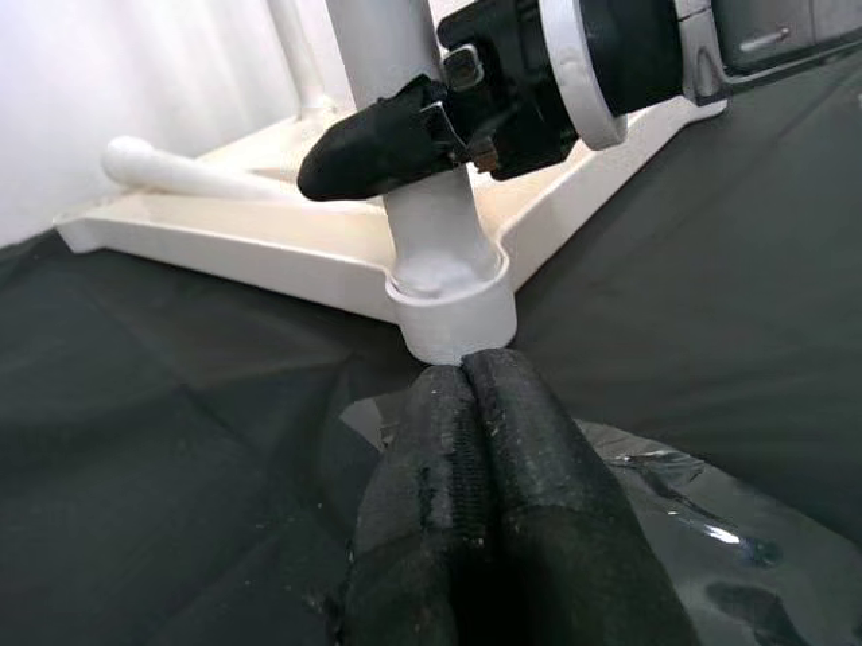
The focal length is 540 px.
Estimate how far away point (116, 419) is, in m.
0.26
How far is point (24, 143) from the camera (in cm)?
62.2
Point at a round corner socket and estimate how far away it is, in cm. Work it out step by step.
Position in the image: (450, 329)
Opposite edges: (400, 326), (513, 299)
Apparent span = √((513 - 400)² + (326 - 299)²) = 116 px
Actual span ≈ 4.8 cm
Depth = focal length × actual span / apparent span = 540 × 4.8 / 116 = 22.3 cm
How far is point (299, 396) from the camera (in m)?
0.23
